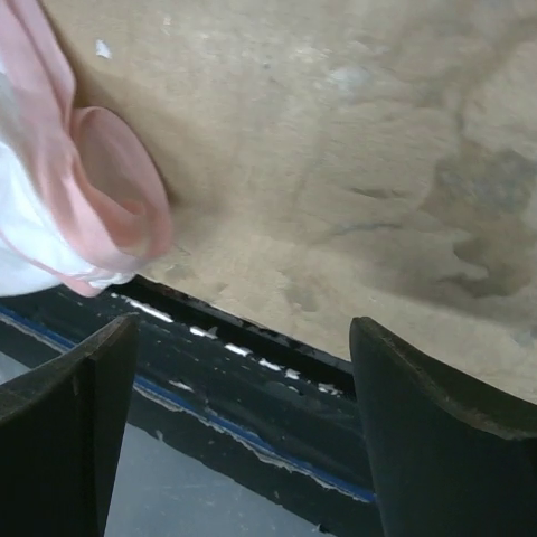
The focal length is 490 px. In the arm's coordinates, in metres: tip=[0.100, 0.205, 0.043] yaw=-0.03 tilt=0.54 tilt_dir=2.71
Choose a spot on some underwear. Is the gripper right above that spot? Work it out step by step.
Underwear: pixel (17, 218)
Going straight down, the gripper lands at: (291, 264)
Gap right in the image ~ -0.099 m
Gap up in the image ~ 0.008 m
Image right, in the arm's axes = (cos(yaw), sin(yaw)) = (cos(-0.03), sin(-0.03)) = (1.000, -0.030)
Image up, in the arm's axes = (-sin(yaw), cos(yaw)) = (0.030, 1.000)
Move = gap right * image right + gap up * image up = -0.099 * (1.000, -0.030) + 0.008 * (0.030, 1.000) = (-0.099, 0.011) m
Target = tip + move = (0.100, 0.205) + (-0.099, 0.011) = (0.001, 0.216) m
Length of the move = sqrt((-0.099)**2 + 0.011**2) = 0.100 m
Lined up (within 0.02 m)? 0.100 >= 0.02, so no
